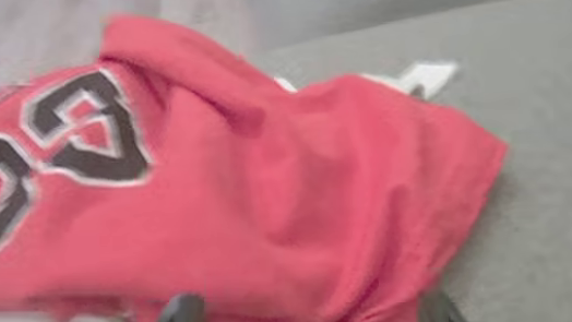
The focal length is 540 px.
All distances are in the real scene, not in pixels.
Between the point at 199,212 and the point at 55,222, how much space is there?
0.150 feet

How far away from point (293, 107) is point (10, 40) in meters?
1.568

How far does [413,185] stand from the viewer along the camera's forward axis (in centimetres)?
17.6

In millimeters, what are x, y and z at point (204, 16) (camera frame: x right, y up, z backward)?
(-208, 366, -1488)

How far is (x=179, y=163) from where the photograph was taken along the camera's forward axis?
0.569 feet

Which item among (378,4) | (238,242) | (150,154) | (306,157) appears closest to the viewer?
(238,242)

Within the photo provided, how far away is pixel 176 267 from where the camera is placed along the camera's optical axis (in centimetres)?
13.8

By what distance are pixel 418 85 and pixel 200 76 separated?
0.340 ft

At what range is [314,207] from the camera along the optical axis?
0.585 ft

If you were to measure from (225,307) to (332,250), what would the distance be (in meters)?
0.046

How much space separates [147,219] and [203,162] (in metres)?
0.030

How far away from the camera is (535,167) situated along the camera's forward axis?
0.689 feet

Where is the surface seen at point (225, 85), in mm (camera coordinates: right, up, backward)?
(-22, 27, -211)

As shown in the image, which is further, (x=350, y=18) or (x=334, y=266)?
(x=350, y=18)

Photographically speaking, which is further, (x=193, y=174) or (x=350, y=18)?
(x=350, y=18)

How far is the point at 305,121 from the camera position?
0.747 feet

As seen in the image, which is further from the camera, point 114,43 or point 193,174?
point 114,43

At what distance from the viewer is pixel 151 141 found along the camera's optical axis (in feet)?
0.703

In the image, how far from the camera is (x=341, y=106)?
0.782 feet

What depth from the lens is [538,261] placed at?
0.172m

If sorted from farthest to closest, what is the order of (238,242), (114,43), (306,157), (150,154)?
(114,43) > (150,154) > (306,157) > (238,242)

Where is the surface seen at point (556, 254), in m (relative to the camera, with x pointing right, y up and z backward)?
(0.091, -0.031, -0.173)

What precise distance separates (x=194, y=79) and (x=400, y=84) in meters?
0.099
